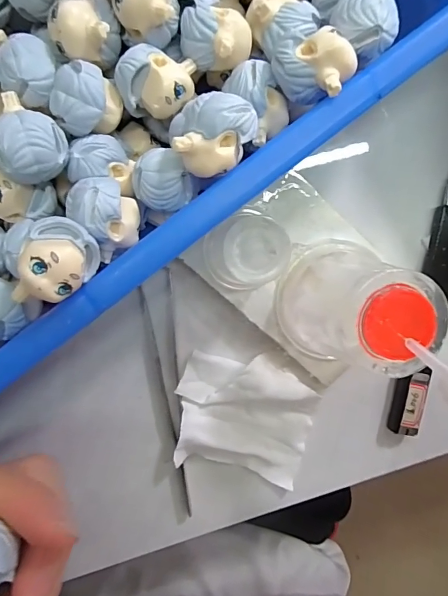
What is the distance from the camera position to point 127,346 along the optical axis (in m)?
0.201

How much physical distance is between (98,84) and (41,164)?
3.4 centimetres

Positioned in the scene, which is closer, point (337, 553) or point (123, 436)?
point (123, 436)

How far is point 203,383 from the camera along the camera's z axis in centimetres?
20.7

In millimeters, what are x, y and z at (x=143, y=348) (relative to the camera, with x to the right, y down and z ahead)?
(-41, 26, 203)

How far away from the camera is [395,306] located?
0.466 feet

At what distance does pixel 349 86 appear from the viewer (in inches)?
5.35

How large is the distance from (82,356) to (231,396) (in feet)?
0.255

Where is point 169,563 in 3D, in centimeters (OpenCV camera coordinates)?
(-4.7, 23.0, 34.3)

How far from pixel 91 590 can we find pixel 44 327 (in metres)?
0.306

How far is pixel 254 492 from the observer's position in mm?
220

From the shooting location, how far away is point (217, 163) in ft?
0.428

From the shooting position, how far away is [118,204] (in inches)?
5.38

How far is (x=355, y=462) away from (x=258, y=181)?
173 millimetres

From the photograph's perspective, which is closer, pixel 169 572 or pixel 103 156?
pixel 103 156

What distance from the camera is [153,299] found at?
0.653ft

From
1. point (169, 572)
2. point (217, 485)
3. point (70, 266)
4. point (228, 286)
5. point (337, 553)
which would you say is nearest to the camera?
point (70, 266)

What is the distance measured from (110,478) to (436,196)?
228 millimetres

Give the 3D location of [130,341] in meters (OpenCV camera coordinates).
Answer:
(-0.047, 0.022, 0.201)

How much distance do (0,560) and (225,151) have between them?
0.137 m

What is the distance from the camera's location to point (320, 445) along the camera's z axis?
220 mm

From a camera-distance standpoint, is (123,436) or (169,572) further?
(169,572)

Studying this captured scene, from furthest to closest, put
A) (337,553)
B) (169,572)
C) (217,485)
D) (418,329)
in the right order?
(337,553) → (169,572) → (217,485) → (418,329)
